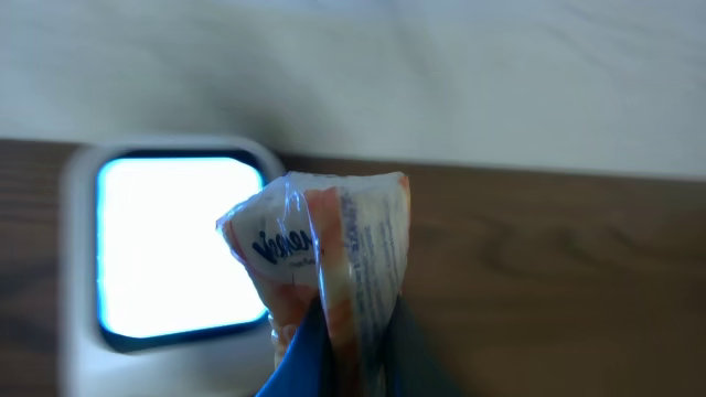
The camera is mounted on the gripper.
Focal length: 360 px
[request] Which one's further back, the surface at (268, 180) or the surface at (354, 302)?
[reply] The surface at (268, 180).
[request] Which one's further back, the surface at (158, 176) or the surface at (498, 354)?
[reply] The surface at (498, 354).
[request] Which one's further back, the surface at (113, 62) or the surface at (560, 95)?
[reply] The surface at (560, 95).
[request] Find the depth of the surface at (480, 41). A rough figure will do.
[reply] 9 inches.
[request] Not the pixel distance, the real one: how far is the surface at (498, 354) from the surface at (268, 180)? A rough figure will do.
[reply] 8 inches.
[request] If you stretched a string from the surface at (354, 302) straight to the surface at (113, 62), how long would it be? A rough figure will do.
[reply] 9 inches.
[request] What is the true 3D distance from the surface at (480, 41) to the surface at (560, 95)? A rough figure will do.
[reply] 4 inches.
